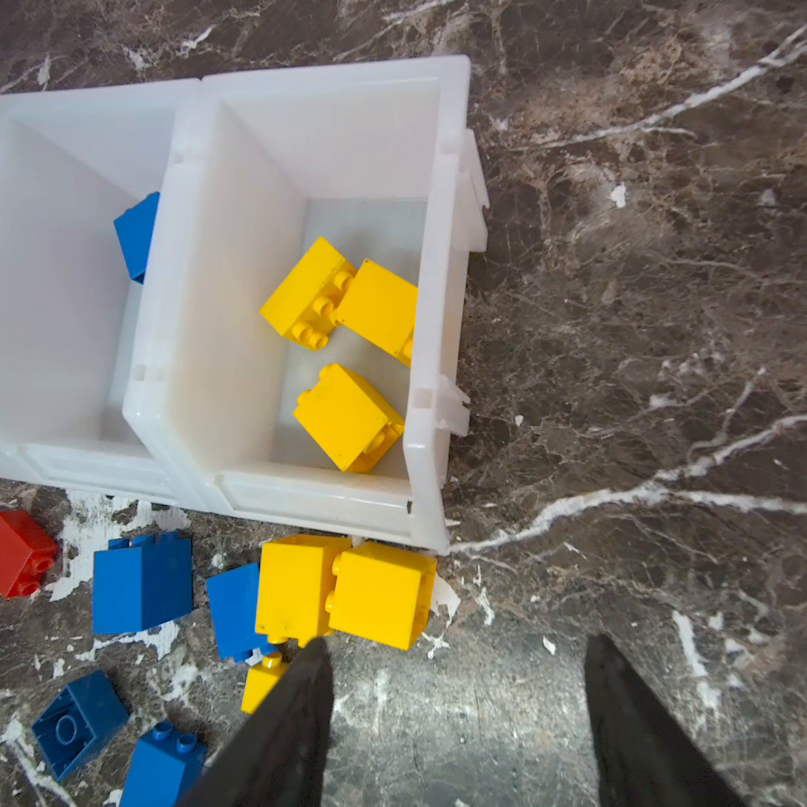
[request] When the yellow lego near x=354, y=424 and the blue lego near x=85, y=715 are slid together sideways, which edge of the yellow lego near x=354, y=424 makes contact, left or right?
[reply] left
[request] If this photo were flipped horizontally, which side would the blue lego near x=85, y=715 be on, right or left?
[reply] right
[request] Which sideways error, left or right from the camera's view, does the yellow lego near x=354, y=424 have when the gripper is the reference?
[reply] left
